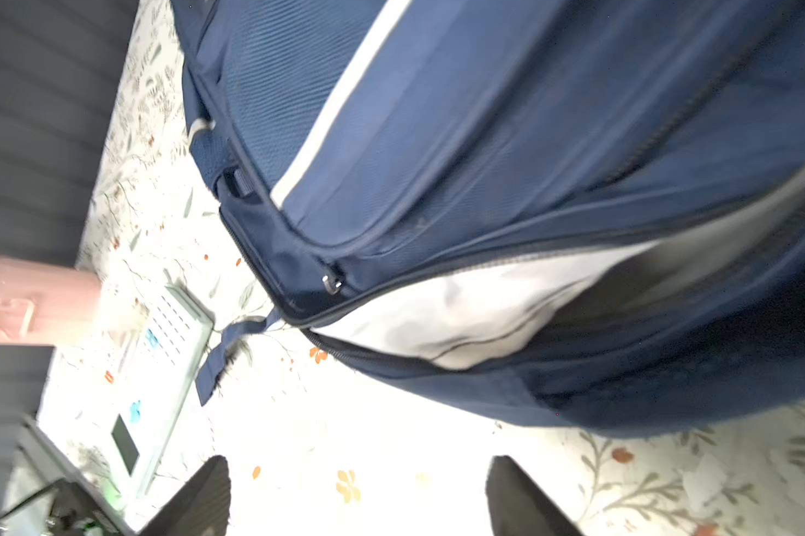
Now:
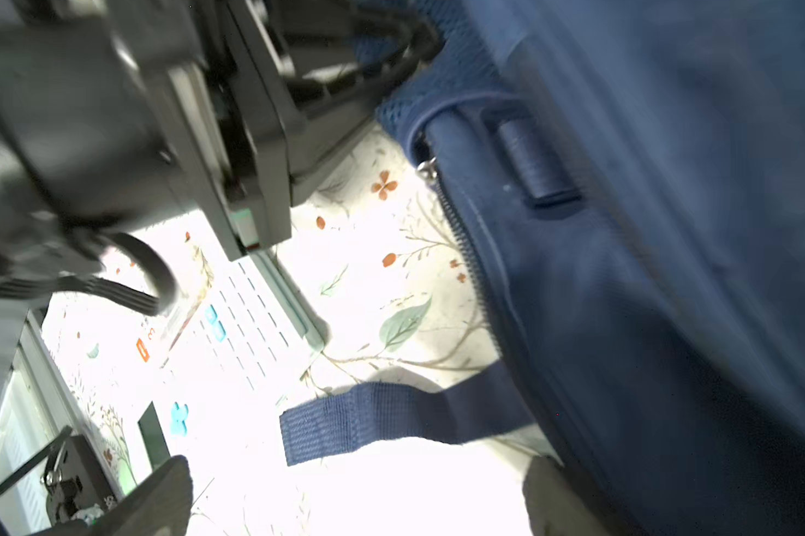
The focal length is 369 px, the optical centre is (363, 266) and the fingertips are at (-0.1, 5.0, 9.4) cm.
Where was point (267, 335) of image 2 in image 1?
[179, 329]
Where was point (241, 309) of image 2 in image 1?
[164, 322]
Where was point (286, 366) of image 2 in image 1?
[189, 341]
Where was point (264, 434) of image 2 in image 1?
[190, 397]
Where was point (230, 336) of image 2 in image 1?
[160, 341]
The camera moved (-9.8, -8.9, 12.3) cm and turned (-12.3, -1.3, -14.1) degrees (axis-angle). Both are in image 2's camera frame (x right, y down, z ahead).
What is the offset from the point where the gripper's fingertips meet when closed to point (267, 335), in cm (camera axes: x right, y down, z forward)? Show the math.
In image 1: (179, 329)
Lens distortion: small
With the camera's turn undone = (179, 329) rotated by (12.3, 1.3, 14.1) degrees = (189, 205)
Shift in y = 205 - 335 = -130 px
Pixels from centre = 205 - 266 = -61 px
Depth = (focal length · move down - pixels from centre · move ahead) / shift = (369 · (-8.9) - (-61) · 12.3) / (-130) = (-3284.1 - (-750.3)) / (-130) = -2533.8 / (-130) = 19.5 cm
Right of the camera ≈ -5.1 cm
Down from the camera ≈ 3.4 cm
From the fingertips = (right, down, depth) - fingertips = (-5.1, 3.4, 19.5) - (-0.1, 5.0, 9.4) = (-5.0, -1.6, 10.1) cm
If I closed now, would that point be between the fingertips? no
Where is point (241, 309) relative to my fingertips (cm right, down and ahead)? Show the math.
In image 1: (164, 322)
Lens distortion: small
With the camera's turn undone = (164, 322) rotated by (12.3, 1.3, 14.1) degrees = (176, 194)
Shift in y = 194 - 309 = -115 px
Pixels from centre = 194 - 266 = -72 px
Depth = (focal length · move down - pixels from centre · move ahead) / shift = (369 · (-8.9) - (-72) · 12.3) / (-115) = (-3284.1 - (-885.6)) / (-115) = -2398.5 / (-115) = 20.9 cm
Right of the camera = (x - centre x) · depth / focal length = (241 - 363) · 20.9 / 369 = -6.9 cm
Down from the camera = (y - centre y) · depth / focal length = (309 - 266) · 20.9 / 369 = 2.4 cm
From the fingertips = (right, down, depth) - fingertips = (-6.9, 2.4, 20.9) - (-0.1, 5.0, 9.4) = (-6.8, -2.6, 11.5) cm
If I closed now, would that point be between the fingertips? no
